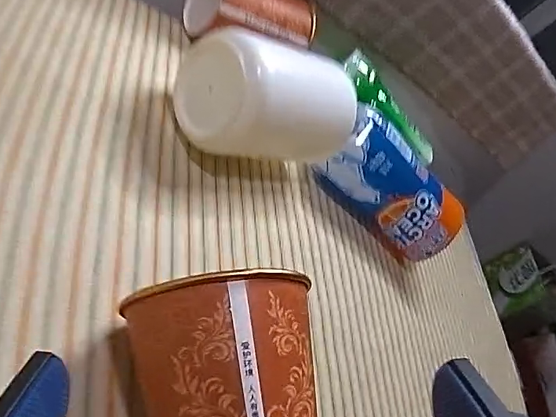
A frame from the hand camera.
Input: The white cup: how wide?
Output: Measured across, the white cup comes to 6.5 cm.
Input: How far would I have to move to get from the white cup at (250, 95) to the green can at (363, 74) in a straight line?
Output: The distance from the white cup at (250, 95) to the green can at (363, 74) is 17.6 cm.
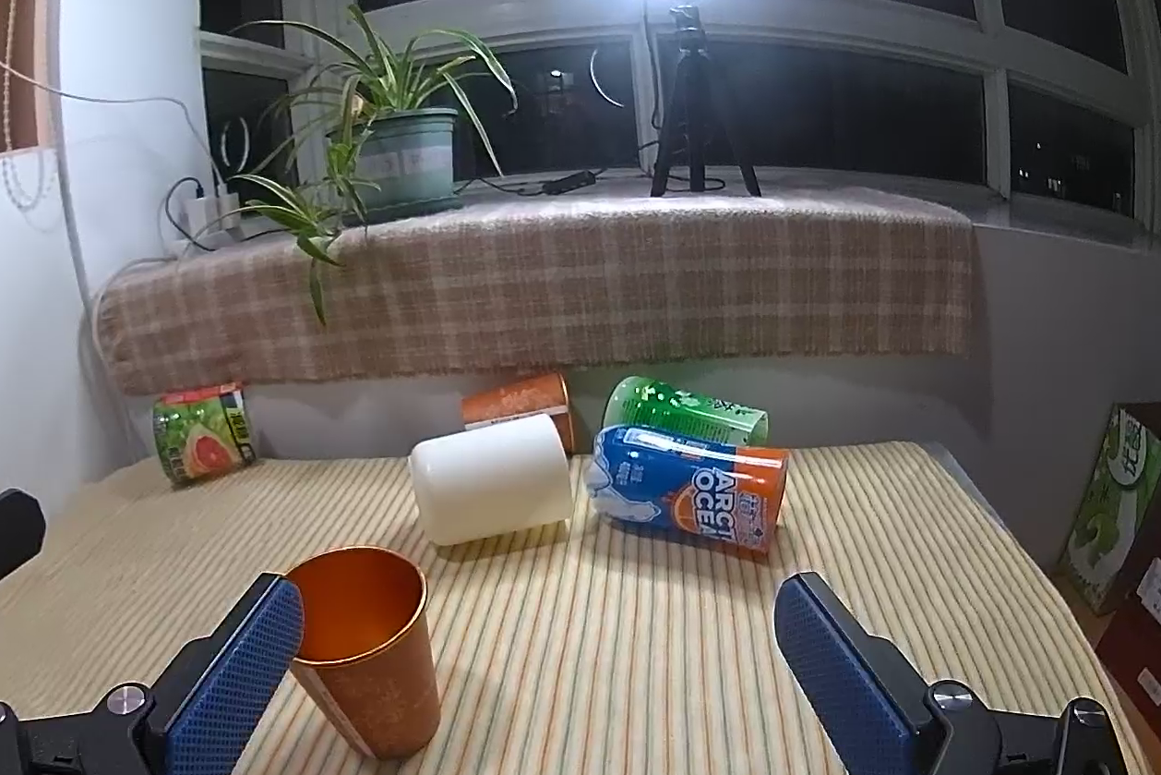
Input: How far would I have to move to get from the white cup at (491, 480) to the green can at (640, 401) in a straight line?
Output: The distance from the white cup at (491, 480) to the green can at (640, 401) is 13.6 cm.
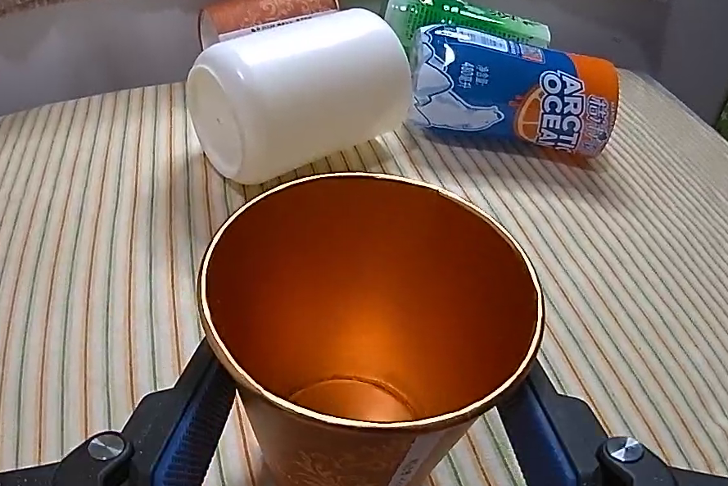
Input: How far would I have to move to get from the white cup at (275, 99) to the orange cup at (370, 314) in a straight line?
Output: The distance from the white cup at (275, 99) to the orange cup at (370, 314) is 10.6 cm.
